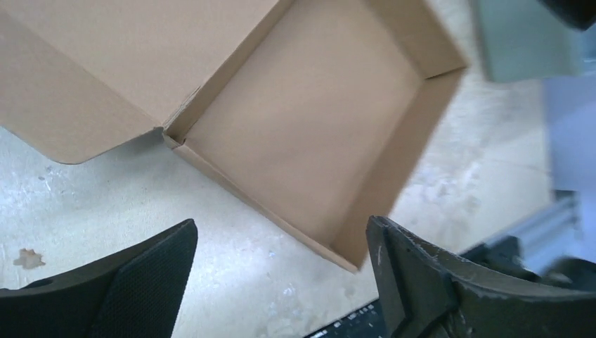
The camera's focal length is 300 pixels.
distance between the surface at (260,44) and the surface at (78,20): 14.2 centimeters.
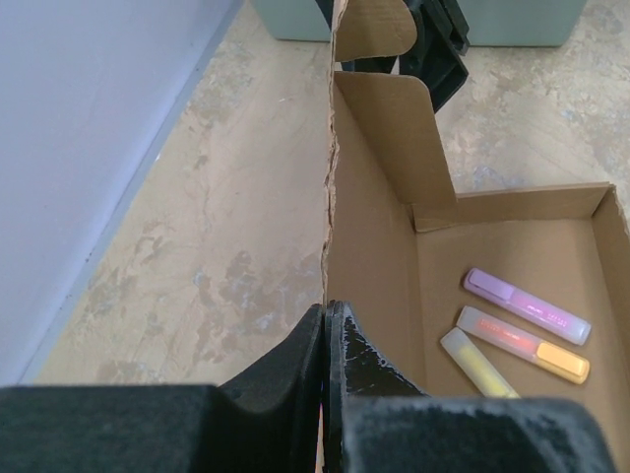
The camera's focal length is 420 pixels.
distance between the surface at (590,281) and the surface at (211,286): 39.6 centimeters.
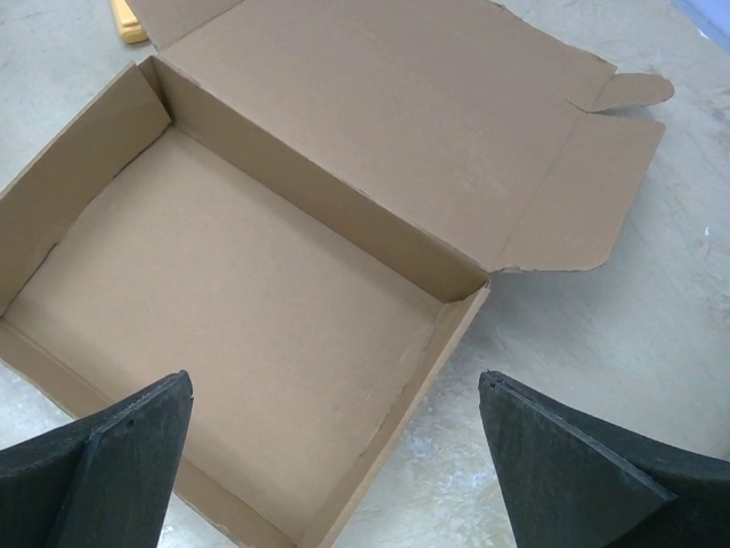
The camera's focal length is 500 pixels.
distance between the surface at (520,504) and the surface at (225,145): 29.9 centimeters.
